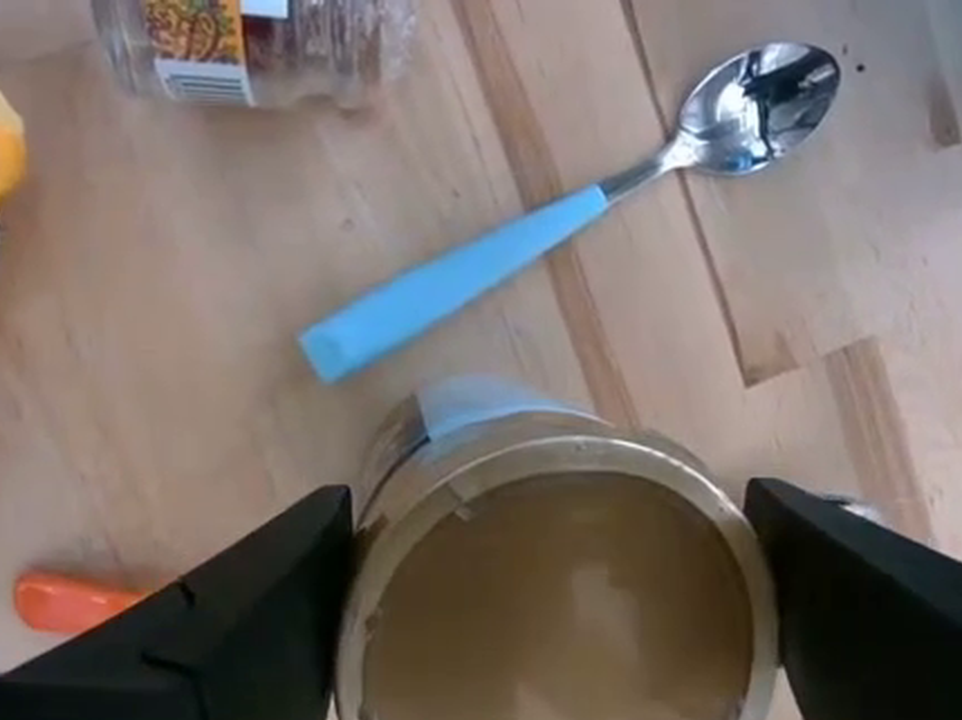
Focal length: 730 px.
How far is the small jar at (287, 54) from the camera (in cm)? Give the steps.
True size: about 6.1 cm
Opposite edges: (108, 54), (404, 54)
Apparent size = 404 - 108 = 296 px
Distance from the camera = focal length * true size / apparent size = 730 * 6.1 / 296 = 15.0 cm
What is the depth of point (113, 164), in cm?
17.8
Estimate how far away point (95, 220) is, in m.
0.179
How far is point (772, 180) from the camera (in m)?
0.205
